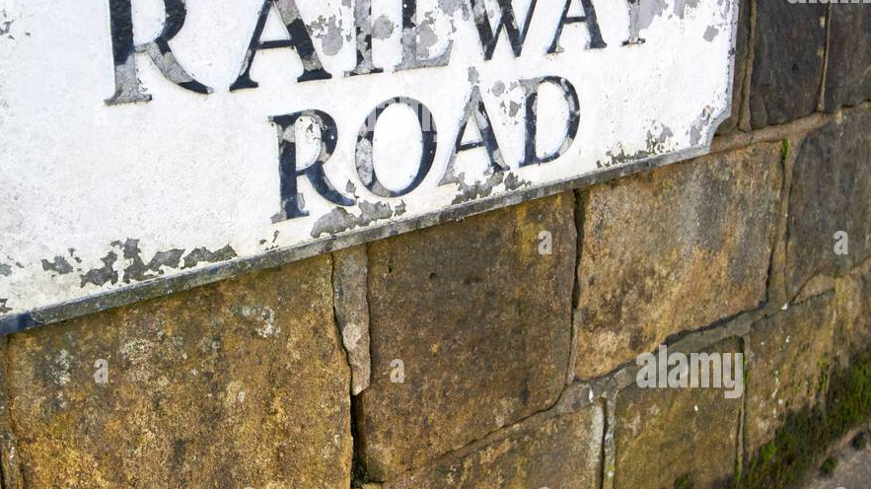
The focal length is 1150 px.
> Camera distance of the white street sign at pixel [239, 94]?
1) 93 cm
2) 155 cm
1)
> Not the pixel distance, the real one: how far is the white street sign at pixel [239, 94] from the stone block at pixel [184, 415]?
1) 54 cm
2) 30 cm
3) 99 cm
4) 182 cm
2)
